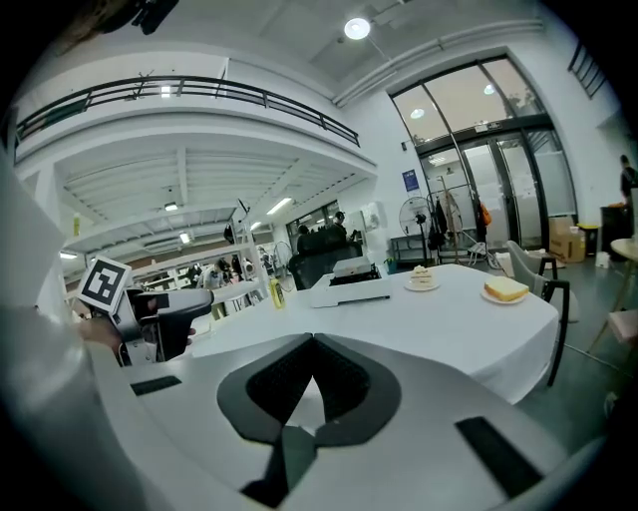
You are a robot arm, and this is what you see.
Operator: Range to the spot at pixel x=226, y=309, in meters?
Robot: Roughly 2.618 meters from the viewpoint.
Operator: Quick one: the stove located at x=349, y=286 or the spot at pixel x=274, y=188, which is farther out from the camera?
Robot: The spot at pixel x=274, y=188 is the more distant one.
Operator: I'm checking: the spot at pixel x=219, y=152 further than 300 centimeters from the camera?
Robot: No.
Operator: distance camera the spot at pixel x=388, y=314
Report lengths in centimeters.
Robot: It's roughly 43.4 centimeters from the lens.
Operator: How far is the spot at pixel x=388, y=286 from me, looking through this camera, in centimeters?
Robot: 52.4 centimeters from the camera.
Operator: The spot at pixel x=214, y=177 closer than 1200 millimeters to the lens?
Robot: No.
